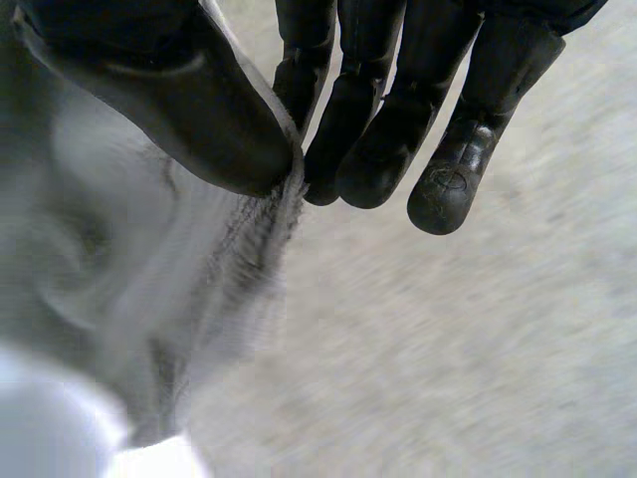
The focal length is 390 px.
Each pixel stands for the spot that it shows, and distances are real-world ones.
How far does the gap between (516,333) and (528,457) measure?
0.16 meters

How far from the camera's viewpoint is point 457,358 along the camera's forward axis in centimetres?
52.0

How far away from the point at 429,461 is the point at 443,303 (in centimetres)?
21.0

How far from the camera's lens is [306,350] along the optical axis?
0.54 metres

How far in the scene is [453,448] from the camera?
51.4cm

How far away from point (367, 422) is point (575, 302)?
318 mm

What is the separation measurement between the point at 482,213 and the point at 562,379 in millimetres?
239

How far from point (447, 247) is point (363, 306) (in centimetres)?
13.8

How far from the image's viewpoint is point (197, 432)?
54.7 centimetres

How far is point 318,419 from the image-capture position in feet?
1.75

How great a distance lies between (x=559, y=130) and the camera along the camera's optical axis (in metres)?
0.52

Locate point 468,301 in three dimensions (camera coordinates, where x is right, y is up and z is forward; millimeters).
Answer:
(205, -88, 523)

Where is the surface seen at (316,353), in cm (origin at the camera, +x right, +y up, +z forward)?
(0.1, -16.1, 53.9)

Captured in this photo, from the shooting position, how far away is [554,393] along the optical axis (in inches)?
19.91

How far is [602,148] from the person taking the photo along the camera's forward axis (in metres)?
0.52

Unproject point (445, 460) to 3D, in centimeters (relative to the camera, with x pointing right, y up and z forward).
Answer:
(17.2, -29.7, 51.4)

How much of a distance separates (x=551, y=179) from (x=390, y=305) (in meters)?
0.27

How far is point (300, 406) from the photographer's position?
1.759 ft
